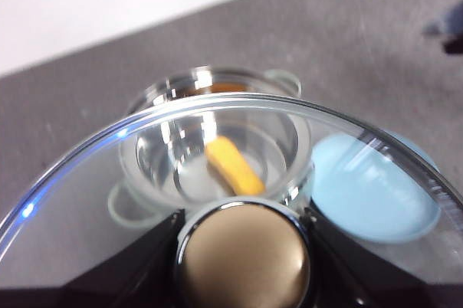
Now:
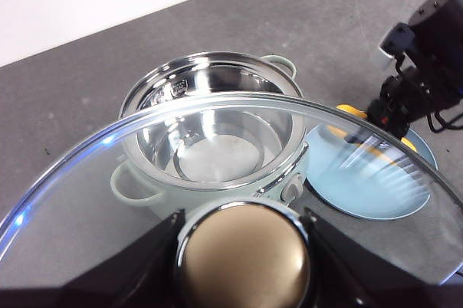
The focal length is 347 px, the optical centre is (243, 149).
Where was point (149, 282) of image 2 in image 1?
on the gripper
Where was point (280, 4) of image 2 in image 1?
[285, 16]
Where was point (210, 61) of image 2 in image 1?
[213, 76]
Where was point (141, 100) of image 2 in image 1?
hidden
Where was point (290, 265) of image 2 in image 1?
moved
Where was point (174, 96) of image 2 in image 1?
hidden
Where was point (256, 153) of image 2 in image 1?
[260, 172]
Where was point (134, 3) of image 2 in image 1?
[137, 14]
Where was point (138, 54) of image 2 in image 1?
[139, 66]
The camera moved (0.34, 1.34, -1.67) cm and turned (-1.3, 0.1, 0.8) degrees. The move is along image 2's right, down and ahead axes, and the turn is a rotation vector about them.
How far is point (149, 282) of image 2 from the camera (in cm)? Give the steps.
Same point in image 1: it moves with the camera, so can't triangulate
Estimated depth ~ 9.1 cm
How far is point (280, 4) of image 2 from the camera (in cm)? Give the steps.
Same point in image 1: (285, 16)
Lens distortion: small
Corrected for the turn = (285, 16) rotated by (1.3, -0.1, -0.8) degrees = (283, 6)
Parallax in x = 283 - 280 = 3 px, too small to triangulate
Estimated depth ~ 82.7 cm
